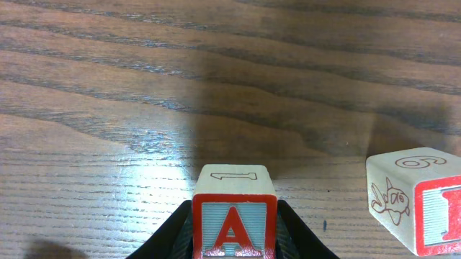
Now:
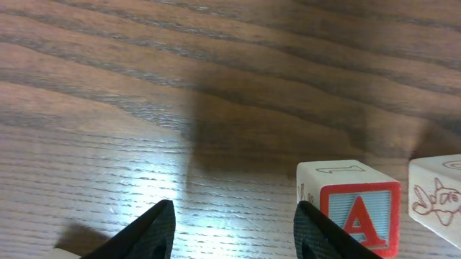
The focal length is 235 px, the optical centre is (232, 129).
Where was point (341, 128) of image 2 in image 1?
[293, 129]
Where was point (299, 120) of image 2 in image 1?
[247, 124]
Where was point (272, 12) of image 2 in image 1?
[208, 14]
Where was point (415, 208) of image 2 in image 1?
[373, 206]
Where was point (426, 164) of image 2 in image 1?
[380, 162]
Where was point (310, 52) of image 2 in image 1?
[253, 53]
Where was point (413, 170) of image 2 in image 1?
[369, 167]
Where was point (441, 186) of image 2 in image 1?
[391, 186]
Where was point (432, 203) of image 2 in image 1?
[385, 202]
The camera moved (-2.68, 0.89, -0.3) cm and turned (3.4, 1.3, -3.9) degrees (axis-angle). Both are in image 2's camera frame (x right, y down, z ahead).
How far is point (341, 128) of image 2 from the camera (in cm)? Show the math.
Match in image 1: (293, 129)
Lens distortion: small
Without the rotation = (293, 129) rotated by (-3.4, -1.3, 3.9) degrees = (287, 147)
Shift in x = 287 - 341 = -54 px
Pixels from centre = 287 - 232 = 55 px
Depth = (focal length · move right - pixels from centre · move ahead) / shift = (235 · (-2.68) - 55 · (-0.3)) / (-54) = (-629.8 - (-16.5)) / (-54) = -613.3 / (-54) = 11.4 cm
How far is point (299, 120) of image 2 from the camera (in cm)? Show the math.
Match in image 1: (247, 124)
Lens distortion: small
Without the rotation = (247, 124) rotated by (-3.4, -1.3, 3.9) degrees = (241, 139)
Shift in x = 241 - 299 = -58 px
Pixels from centre = 241 - 232 = 9 px
Depth = (focal length · move right - pixels from centre · move ahead) / shift = (235 · (-2.68) - 9 · (-0.3)) / (-58) = (-629.8 - (-2.7)) / (-58) = -627.1 / (-58) = 10.8 cm
